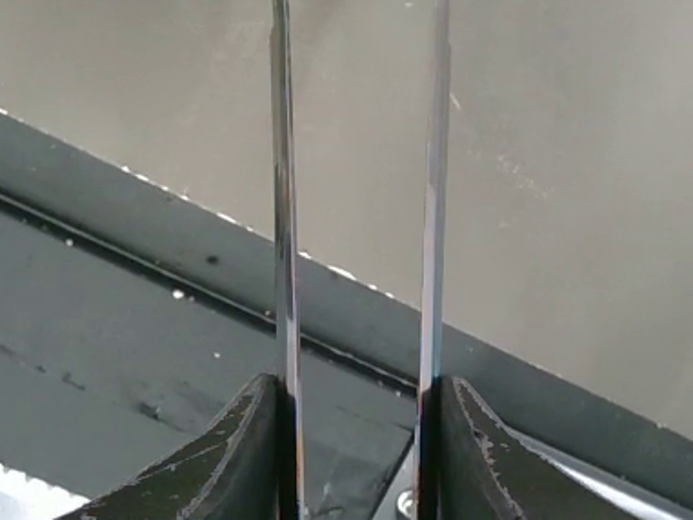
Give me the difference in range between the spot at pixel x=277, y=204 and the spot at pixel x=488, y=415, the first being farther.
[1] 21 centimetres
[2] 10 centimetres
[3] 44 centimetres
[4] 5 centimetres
1
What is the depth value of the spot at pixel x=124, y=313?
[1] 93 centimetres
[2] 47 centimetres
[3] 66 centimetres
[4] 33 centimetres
4
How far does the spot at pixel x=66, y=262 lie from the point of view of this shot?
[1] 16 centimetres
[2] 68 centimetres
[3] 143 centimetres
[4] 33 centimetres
4
